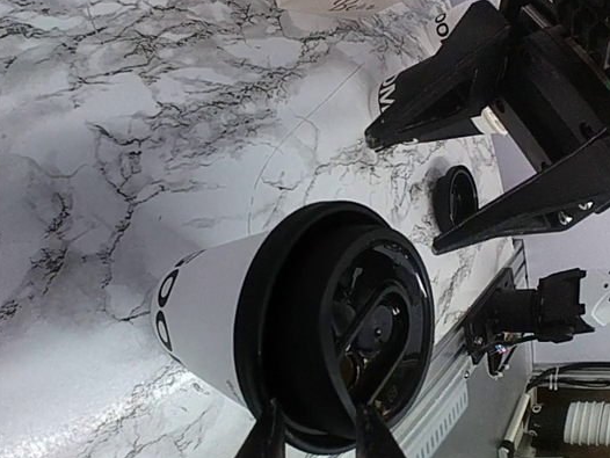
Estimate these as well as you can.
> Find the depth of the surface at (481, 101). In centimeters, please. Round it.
It's 17 cm away.
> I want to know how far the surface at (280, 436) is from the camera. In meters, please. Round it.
That's 0.08 m.
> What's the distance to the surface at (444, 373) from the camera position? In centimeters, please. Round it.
40 cm.
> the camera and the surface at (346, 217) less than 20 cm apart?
Yes.
